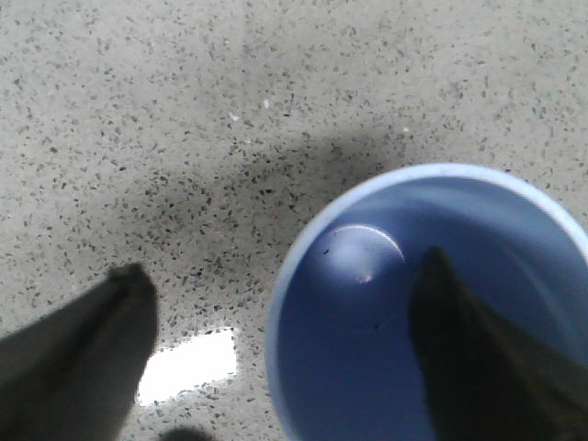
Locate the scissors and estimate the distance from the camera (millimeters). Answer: no scissors in this image
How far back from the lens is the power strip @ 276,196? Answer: power strip not visible
Which is closer: the spot at 456,257, the spot at 107,181? Answer: the spot at 456,257
Point to a blue cup, then give the depth in millimeters. Answer: 367,303, 202 millimeters
how far away is the spot at 494,284 from the camera in this shot Answer: 146 millimeters
